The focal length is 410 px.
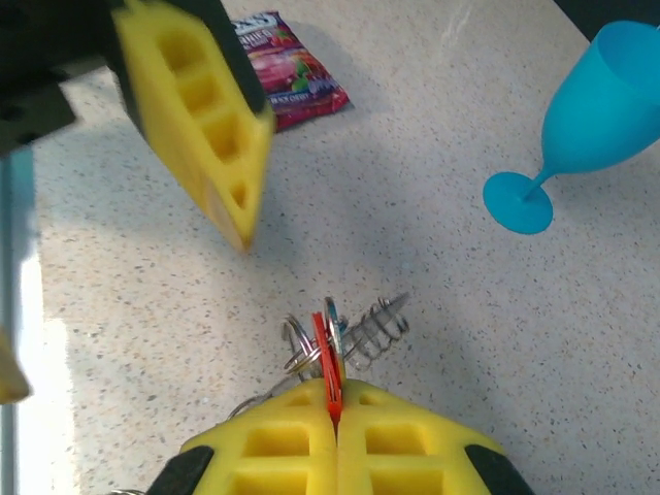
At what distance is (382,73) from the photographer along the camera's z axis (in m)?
0.467

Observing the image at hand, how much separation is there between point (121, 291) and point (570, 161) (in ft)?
1.182

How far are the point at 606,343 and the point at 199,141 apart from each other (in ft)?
1.270

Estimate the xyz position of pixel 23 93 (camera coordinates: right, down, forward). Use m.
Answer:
(-0.091, -0.047, 0.118)

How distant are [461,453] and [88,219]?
0.347m

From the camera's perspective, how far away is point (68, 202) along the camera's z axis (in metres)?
0.329

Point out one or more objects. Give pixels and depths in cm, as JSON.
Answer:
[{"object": "key", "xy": [328, 361], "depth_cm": 8.1}]

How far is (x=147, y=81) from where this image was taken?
100mm

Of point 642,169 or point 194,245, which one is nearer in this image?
point 194,245

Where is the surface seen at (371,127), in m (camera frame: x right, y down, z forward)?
(0.042, -0.131, 0.424)

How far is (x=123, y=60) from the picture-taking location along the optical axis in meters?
0.111

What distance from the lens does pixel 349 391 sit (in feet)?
0.272

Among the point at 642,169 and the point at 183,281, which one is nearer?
the point at 183,281

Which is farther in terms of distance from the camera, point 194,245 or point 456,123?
point 456,123

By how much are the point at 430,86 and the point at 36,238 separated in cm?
42.4

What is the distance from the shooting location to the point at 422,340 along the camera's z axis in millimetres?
325

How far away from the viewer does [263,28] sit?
1.384 feet

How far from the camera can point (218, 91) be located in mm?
104
